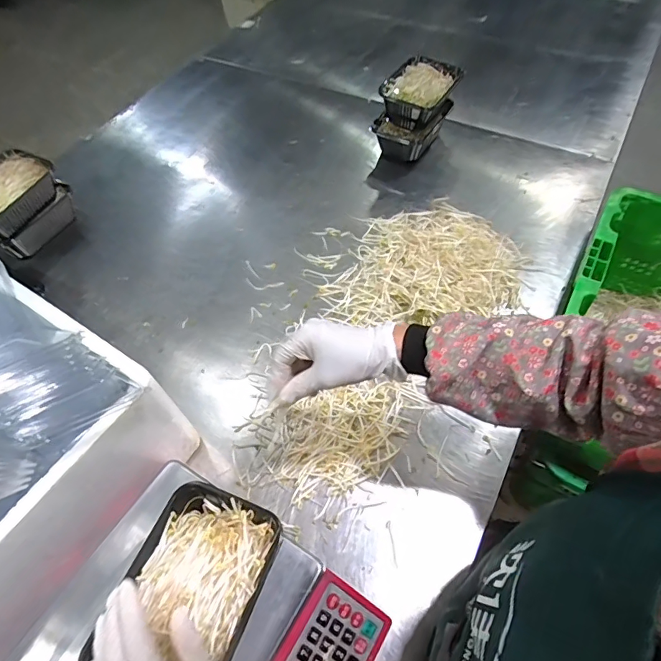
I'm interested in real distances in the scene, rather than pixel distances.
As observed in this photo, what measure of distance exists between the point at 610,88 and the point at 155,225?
1139mm

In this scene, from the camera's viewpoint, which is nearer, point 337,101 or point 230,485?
point 230,485

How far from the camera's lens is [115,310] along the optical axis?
2.634 ft

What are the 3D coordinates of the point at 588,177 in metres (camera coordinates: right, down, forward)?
(0.540, -0.321, 0.951)

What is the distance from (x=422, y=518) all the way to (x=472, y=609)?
0.766ft

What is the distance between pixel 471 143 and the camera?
1023 millimetres

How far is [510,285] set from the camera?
776 mm

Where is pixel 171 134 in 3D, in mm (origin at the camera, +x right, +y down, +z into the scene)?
(-399, -491, 1140)

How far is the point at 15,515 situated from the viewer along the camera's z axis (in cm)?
43.4

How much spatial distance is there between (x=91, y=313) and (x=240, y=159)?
481mm

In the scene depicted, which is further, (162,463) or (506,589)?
(162,463)

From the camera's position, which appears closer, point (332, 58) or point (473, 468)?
point (473, 468)

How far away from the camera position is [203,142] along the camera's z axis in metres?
1.096

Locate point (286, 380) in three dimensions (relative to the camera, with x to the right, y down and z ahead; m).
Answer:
(-0.044, 0.051, 0.459)

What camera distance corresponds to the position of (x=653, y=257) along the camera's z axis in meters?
0.857

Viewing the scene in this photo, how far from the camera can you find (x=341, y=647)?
1.563 feet

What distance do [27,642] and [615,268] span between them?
3.555 ft

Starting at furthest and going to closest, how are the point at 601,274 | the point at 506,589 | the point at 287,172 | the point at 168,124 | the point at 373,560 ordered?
the point at 168,124 > the point at 287,172 > the point at 601,274 > the point at 373,560 > the point at 506,589

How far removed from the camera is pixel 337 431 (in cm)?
64.1

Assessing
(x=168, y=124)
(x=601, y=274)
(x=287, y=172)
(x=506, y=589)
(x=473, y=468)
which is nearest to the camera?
(x=506, y=589)

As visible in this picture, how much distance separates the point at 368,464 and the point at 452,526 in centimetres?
13.1

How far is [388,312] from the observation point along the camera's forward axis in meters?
0.763

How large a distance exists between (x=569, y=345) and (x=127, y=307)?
2.315 ft
